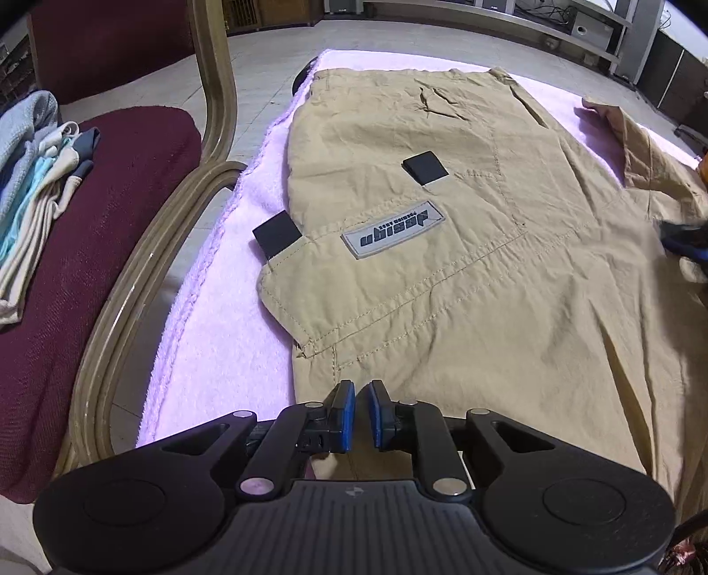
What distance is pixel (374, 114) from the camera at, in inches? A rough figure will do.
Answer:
Close to 9 in.
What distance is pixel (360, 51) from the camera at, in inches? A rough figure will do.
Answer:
Close to 12 in.
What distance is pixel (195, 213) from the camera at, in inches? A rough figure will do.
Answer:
Close to 8 in.
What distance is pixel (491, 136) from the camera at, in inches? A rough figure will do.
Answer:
Close to 9 in.
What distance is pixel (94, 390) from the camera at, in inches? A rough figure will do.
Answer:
Close to 5 in.
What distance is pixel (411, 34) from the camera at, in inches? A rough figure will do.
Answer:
Close to 48 in.
